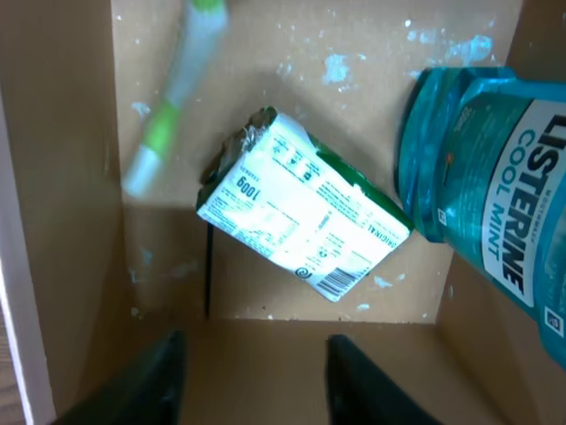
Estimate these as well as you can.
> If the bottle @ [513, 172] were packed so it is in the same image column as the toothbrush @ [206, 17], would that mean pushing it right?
no
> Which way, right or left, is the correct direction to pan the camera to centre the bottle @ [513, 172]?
right
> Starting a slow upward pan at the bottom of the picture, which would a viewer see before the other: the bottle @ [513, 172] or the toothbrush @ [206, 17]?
the bottle
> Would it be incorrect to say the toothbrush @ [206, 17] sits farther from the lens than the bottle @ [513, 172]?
no
